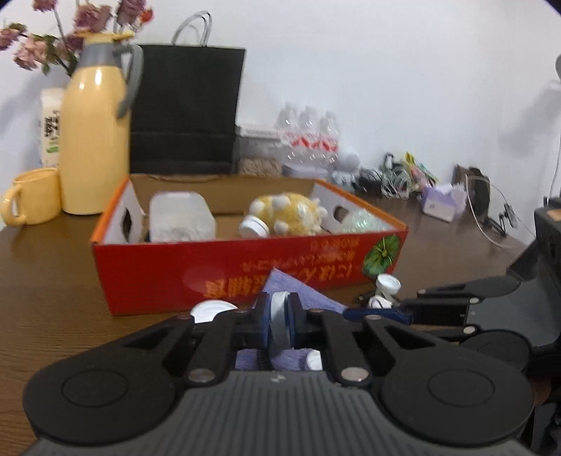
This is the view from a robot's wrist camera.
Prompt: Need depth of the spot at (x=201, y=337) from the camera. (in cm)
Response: 8.6

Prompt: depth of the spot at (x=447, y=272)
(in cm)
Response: 35.5

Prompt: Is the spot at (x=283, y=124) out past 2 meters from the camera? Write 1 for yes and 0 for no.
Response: 0

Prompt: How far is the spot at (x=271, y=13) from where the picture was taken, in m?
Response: 0.522

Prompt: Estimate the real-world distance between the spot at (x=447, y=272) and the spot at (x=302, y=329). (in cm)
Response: 37.1

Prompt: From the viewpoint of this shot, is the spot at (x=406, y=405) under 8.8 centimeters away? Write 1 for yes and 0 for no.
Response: 1

